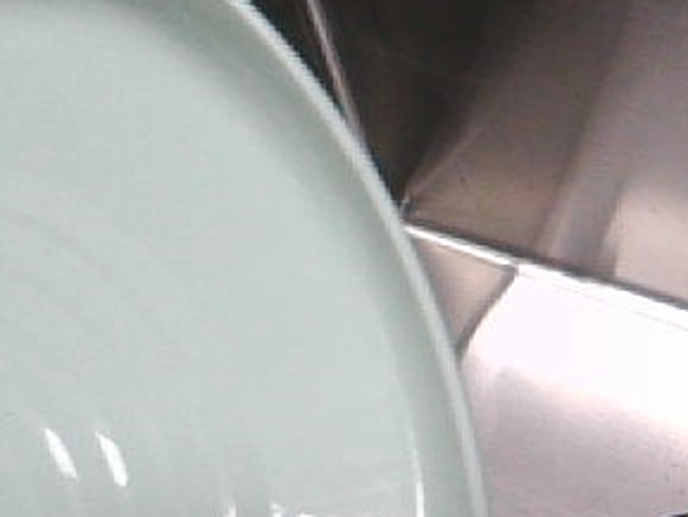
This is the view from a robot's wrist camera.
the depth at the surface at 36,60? 0.177 metres.
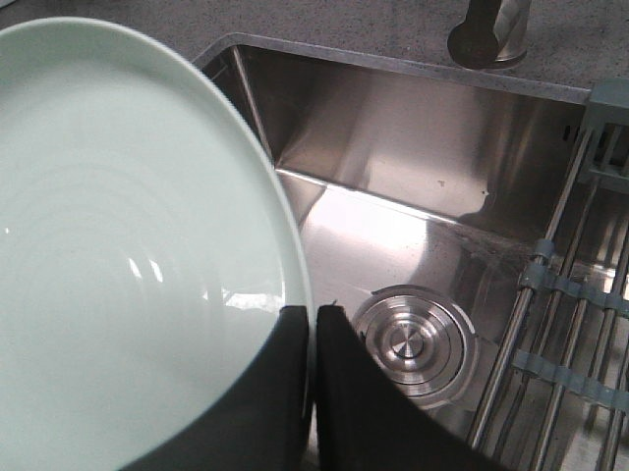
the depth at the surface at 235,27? 0.567 metres.
